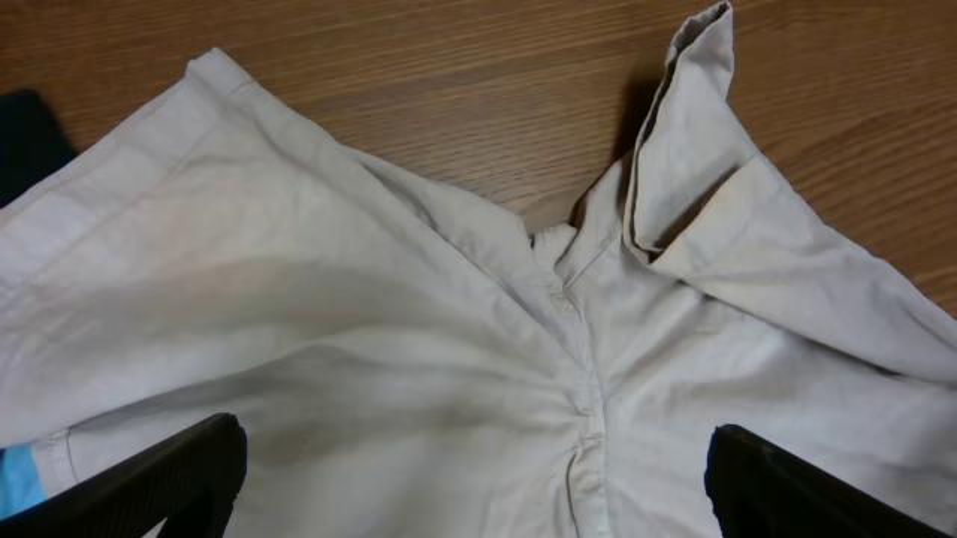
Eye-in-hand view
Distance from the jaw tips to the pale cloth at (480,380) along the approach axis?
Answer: 15.7 cm
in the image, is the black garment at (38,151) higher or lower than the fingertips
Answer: higher
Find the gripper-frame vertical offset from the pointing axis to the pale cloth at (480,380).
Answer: 11.1 cm down
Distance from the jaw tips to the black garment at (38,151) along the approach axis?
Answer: 18.8 cm
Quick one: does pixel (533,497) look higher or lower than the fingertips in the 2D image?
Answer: lower
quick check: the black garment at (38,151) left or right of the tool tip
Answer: left
